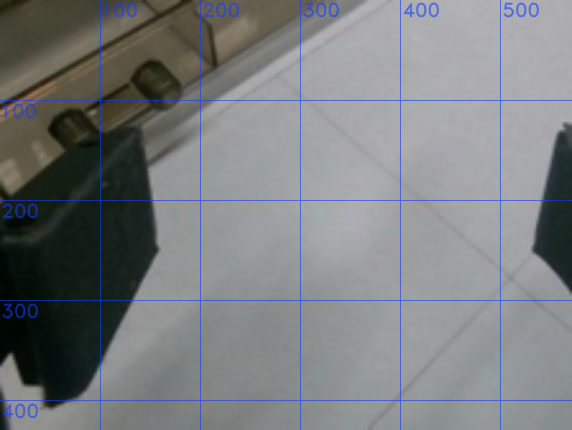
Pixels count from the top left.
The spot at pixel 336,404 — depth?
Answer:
4.7 in, roughly.
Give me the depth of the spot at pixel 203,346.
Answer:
About 5.0 in from the camera.
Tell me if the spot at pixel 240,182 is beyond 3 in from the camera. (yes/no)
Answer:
Yes
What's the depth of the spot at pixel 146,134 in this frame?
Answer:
It's about 6.2 in away.
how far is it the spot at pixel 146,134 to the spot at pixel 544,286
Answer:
Straight line: 4.7 in.
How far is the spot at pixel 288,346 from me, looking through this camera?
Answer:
Close to 5.0 in.
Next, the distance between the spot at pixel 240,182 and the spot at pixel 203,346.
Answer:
That's roughly 1.8 in.
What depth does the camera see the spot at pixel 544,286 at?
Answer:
Its depth is about 5.2 in.
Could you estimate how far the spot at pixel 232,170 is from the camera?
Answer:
Depth: 5.9 in.
